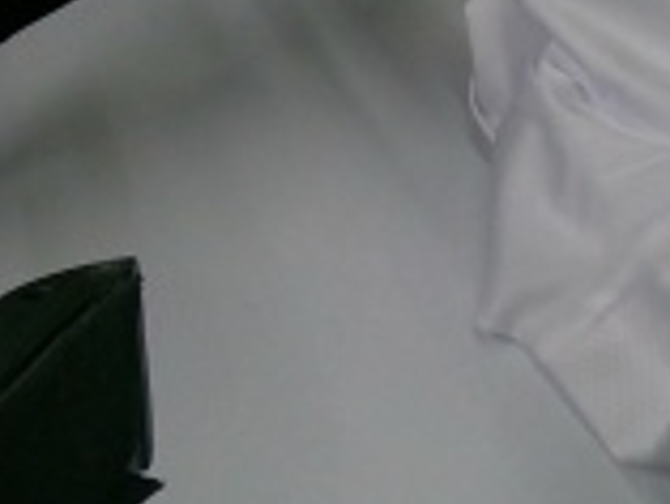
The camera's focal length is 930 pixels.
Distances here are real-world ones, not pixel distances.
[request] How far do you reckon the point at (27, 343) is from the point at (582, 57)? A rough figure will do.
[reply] about 23 cm
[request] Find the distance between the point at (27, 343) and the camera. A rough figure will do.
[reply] about 8 cm
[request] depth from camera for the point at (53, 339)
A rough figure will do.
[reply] about 8 cm
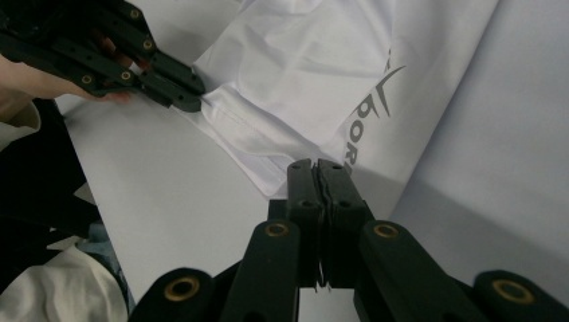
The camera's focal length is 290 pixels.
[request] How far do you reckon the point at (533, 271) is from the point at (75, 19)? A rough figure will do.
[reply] about 27 cm
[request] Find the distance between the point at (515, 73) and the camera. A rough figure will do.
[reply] about 11 cm
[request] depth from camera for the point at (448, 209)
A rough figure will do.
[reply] about 11 cm
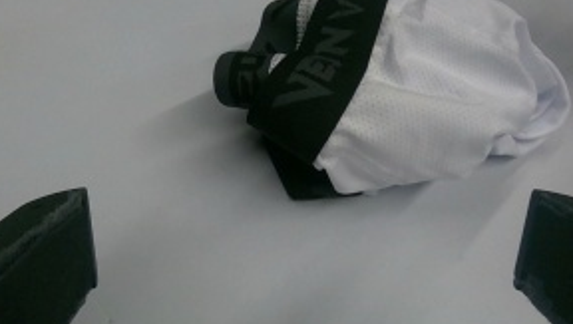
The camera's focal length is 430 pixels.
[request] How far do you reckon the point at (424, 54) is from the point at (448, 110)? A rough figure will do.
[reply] about 4 cm
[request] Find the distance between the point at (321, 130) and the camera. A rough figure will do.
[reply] about 19 cm
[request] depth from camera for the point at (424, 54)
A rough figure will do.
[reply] about 22 cm
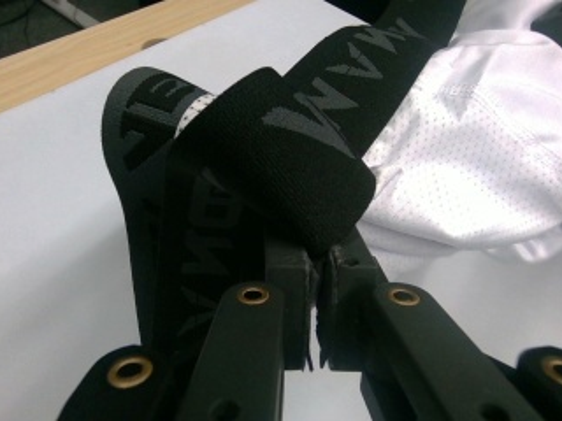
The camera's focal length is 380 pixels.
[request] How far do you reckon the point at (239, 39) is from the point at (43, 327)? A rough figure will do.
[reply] about 37 cm
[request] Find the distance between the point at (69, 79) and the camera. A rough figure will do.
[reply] about 39 cm
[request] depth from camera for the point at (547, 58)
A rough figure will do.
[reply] about 15 cm
